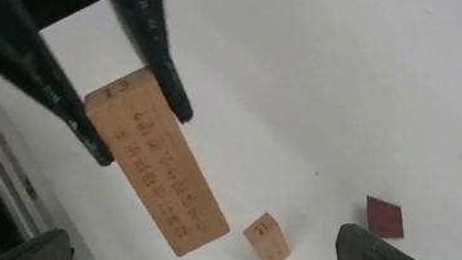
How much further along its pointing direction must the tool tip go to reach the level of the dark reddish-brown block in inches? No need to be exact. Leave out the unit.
6
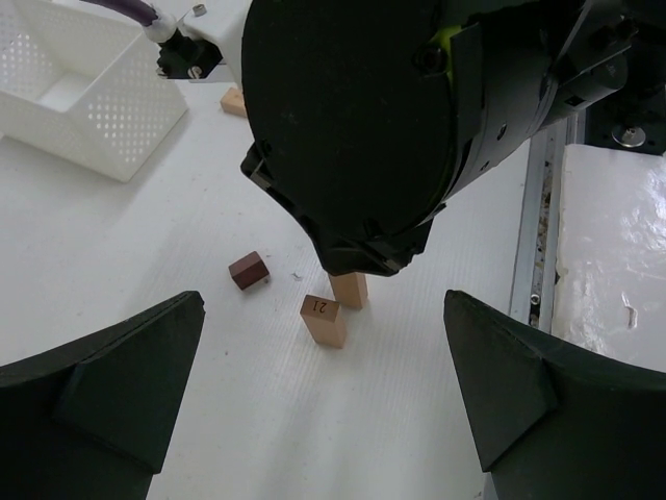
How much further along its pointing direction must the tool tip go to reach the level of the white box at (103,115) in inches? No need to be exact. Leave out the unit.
10
